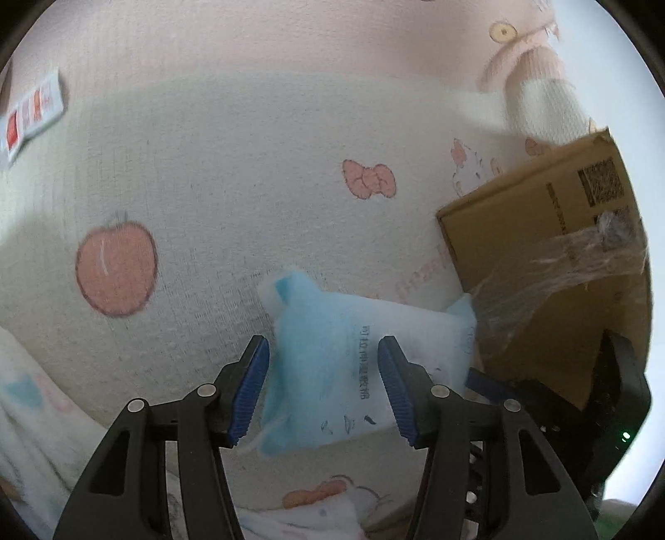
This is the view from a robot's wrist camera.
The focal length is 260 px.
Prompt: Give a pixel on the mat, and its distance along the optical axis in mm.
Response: (232, 175), 147 millimetres

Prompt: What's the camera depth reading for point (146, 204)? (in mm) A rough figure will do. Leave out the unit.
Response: 119

